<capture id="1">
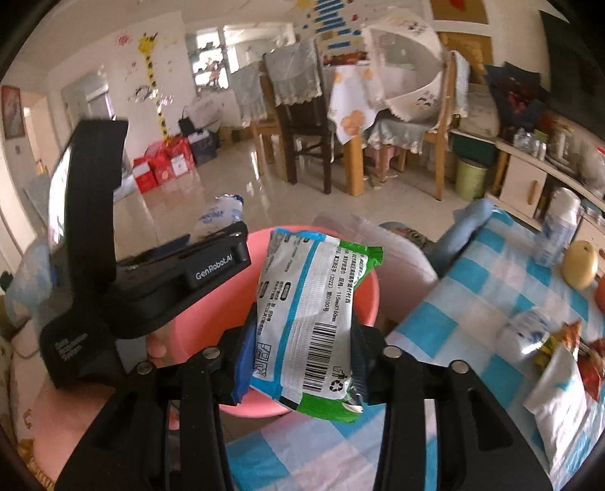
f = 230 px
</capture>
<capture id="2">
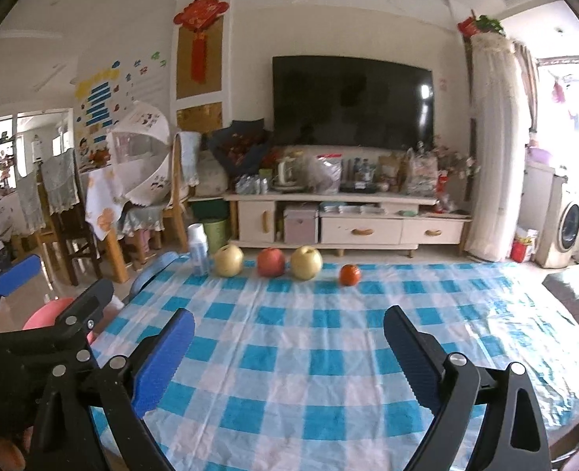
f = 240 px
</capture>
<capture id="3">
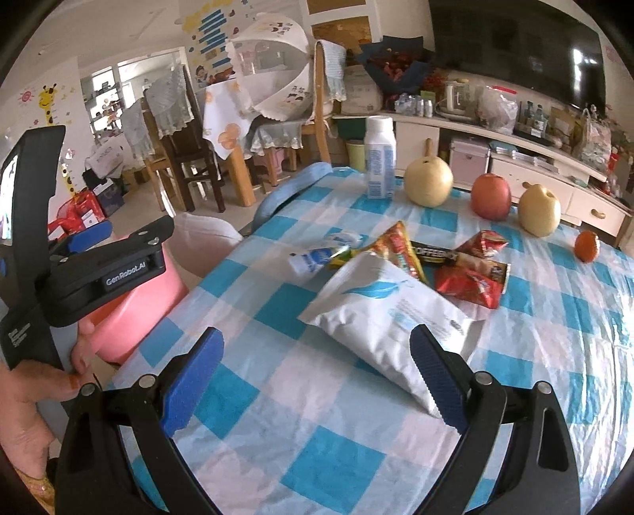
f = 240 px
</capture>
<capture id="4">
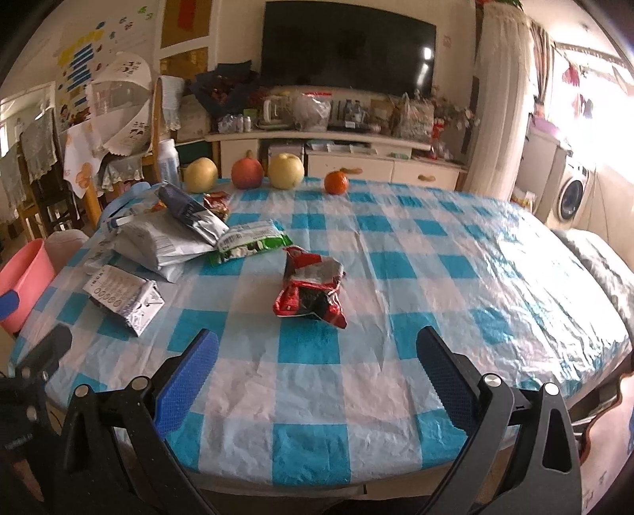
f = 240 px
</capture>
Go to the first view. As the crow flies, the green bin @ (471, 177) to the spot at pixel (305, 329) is 149.2 centimeters.
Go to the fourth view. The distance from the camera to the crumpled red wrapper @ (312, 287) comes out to 22.4 centimeters.
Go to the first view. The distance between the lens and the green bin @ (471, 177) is 109.1 centimeters.
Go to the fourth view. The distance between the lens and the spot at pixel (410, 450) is 13.5 centimeters.
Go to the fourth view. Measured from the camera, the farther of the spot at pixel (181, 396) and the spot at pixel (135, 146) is the spot at pixel (135, 146).
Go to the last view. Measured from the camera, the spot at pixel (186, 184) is 47.3 centimeters away.
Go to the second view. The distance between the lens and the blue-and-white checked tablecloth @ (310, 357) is 36.3 centimeters.
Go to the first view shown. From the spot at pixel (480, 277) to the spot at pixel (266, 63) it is 143.0 centimeters.
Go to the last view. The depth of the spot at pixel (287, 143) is 138.1 centimeters.
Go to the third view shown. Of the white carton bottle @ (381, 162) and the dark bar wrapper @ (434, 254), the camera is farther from the white carton bottle.
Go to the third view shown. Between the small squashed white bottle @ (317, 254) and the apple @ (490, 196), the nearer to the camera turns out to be the small squashed white bottle.
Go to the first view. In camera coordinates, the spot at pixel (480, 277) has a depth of 24.9 centimeters.
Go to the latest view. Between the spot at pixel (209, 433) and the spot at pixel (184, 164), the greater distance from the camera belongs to the spot at pixel (184, 164).
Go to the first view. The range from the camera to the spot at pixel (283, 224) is 125.0 centimeters.
